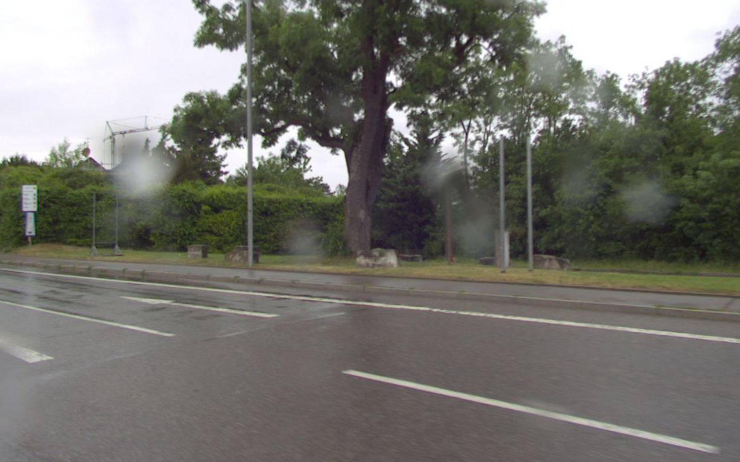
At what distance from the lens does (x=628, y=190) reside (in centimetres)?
2549

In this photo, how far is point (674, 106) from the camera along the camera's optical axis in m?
28.5

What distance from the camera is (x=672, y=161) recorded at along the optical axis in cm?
2709

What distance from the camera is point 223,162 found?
52.5 metres

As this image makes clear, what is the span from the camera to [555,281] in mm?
11053

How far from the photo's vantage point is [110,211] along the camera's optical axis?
95.6 ft

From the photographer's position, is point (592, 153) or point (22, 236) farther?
point (592, 153)

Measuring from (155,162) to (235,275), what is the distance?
20.1 meters

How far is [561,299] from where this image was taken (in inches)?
367

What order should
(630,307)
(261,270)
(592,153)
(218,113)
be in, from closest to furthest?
(630,307), (261,270), (218,113), (592,153)

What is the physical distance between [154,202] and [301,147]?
12.6 metres

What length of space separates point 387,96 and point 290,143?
7.31m

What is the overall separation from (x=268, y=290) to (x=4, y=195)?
2298cm

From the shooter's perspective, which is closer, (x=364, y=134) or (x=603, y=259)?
(x=364, y=134)

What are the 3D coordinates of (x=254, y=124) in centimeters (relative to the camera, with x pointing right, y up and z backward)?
(-396, 357, -1971)

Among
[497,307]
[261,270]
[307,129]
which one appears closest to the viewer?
[497,307]

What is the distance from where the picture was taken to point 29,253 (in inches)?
1051

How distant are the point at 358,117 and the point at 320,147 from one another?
169 cm

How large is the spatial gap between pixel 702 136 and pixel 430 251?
18.5 metres

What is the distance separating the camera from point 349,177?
1995 centimetres

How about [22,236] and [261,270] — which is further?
[22,236]

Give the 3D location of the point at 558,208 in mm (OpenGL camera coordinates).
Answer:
(9318, 1072, -28762)

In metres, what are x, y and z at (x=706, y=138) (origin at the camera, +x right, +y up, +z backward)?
(15.63, 4.18, -27.01)
